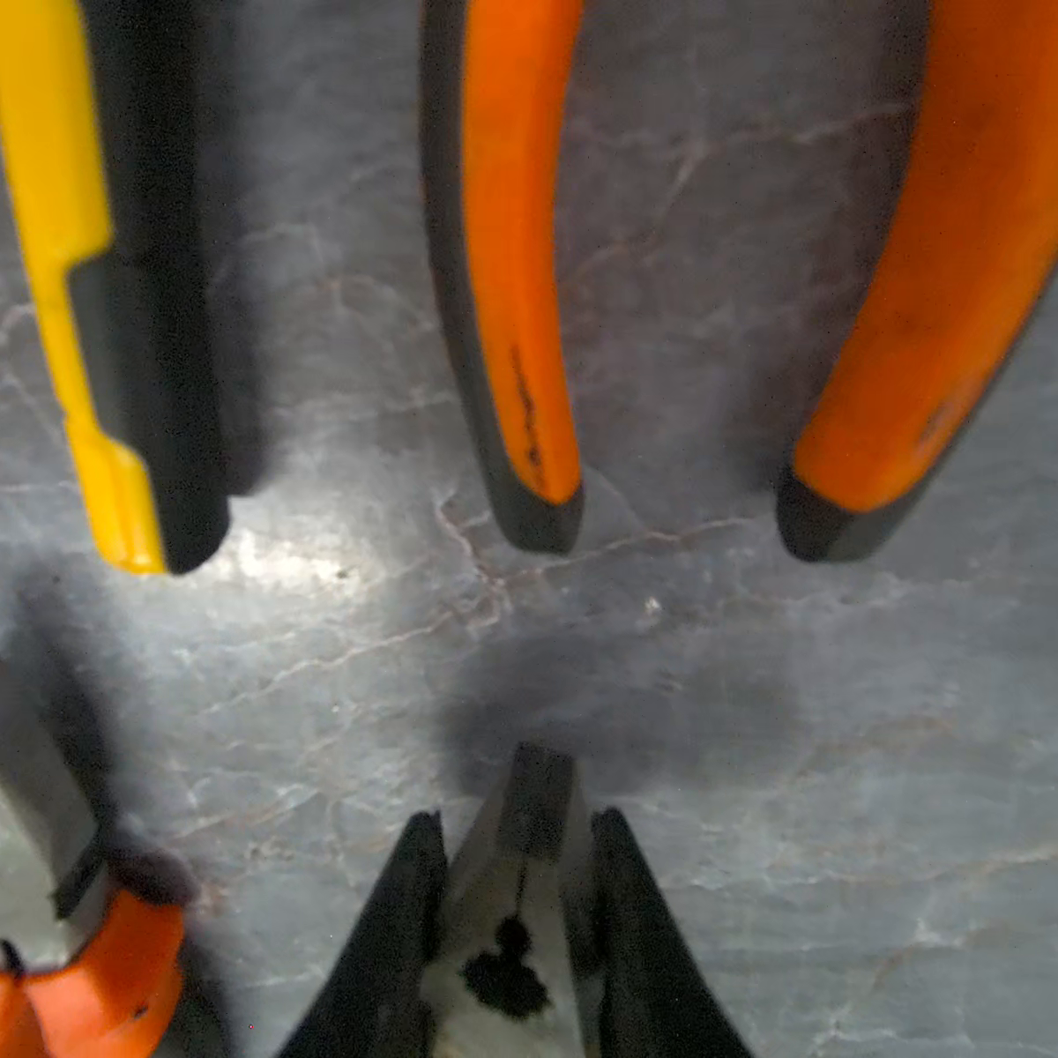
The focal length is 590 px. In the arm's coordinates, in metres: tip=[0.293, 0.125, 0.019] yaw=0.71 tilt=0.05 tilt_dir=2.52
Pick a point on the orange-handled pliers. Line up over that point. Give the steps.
Orange-handled pliers: at (1026, 63)
Where the gripper would land: (509, 797)
Error right in the picture ≈ 0.041 m
Error up in the picture ≈ 0.097 m
Picture right, in the arm's axes = (cos(yaw), sin(yaw)) = (cos(0.71), sin(0.71)) = (0.758, 0.652)
Picture up, in the arm's axes = (-sin(yaw), cos(yaw)) = (-0.652, 0.758)
Move = error right * picture right + error up * picture up = 0.041 * (0.758, 0.652) + 0.097 * (-0.652, 0.758) = (-0.032, 0.100) m
Target = tip + move = (0.293, 0.125) + (-0.032, 0.100) = (0.261, 0.225) m
Length of the move = sqrt((-0.032)^2 + 0.100^2) = 0.105 m
Lined up already (within 0.02 m)? 0.105 >= 0.02, so no
